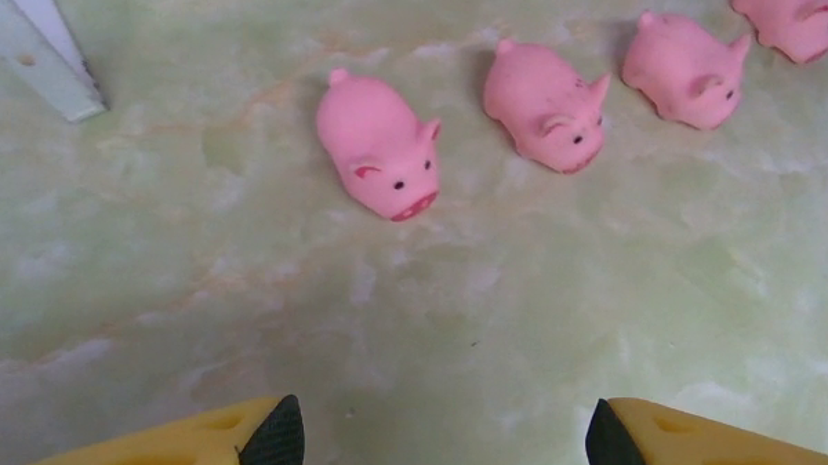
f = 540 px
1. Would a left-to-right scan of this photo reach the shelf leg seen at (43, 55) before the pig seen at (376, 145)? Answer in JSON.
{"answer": "yes"}
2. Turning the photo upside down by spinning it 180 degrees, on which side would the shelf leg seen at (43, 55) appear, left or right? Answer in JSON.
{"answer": "right"}
